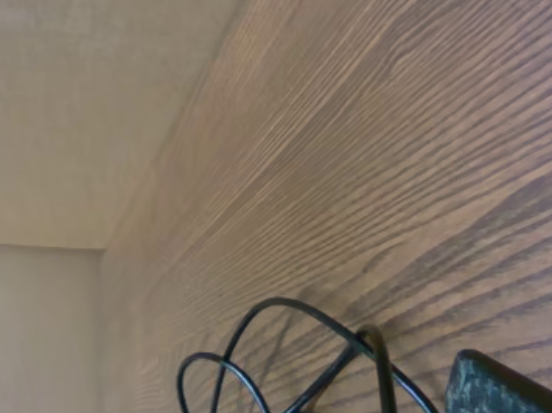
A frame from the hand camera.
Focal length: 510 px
What's the distance to the spot at [380, 319] from the camera position? Round it.
Answer:
The spot at [380, 319] sits about 10 inches away.
Is the spot at [370, 97] nearer than 6.9 inches to the camera or not?
Answer:
no
Measure the spot at [380, 319] to the spot at [59, 398], straight line. Round it.
Answer:
Approximately 36 inches.
Work out how far the spot at [199, 374] is from the camera's viewpoint. Round it.
Answer:
It's 19 inches away.
Let me know the depth of the spot at [495, 410]. Round it.
Answer:
About 3 inches from the camera.
